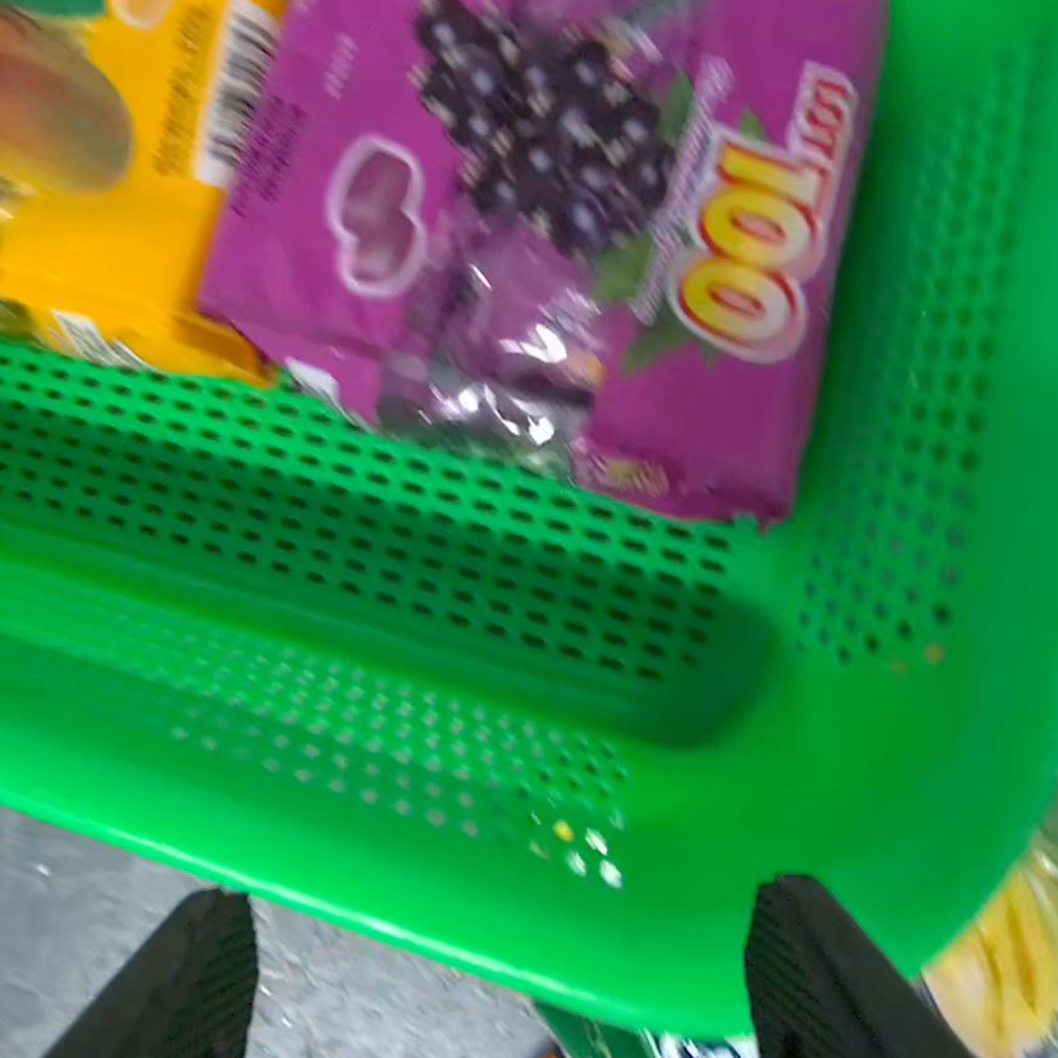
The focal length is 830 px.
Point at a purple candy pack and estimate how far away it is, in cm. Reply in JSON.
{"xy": [530, 234], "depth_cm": 20.6}
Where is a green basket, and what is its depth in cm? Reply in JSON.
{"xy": [480, 711], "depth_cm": 23.2}
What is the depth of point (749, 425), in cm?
19.3
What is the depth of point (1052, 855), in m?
0.211
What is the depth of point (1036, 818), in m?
0.143
